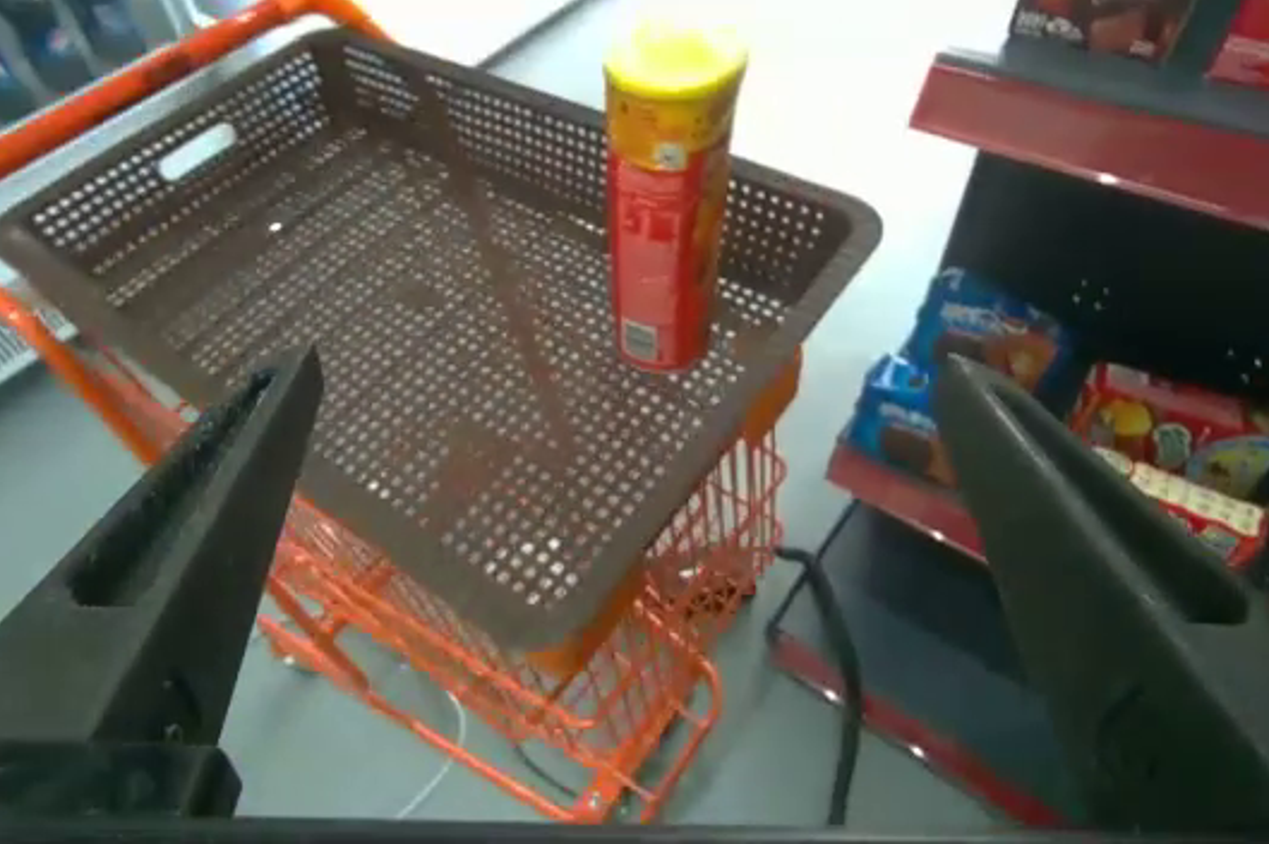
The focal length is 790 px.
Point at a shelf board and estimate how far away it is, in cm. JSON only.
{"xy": [1217, 147], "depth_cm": 44.1}
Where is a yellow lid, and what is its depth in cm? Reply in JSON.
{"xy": [672, 63], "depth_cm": 38.8}
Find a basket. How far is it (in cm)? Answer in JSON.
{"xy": [432, 193], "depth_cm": 66.6}
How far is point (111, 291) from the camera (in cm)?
64.1
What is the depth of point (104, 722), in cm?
6.8
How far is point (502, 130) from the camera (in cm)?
63.8
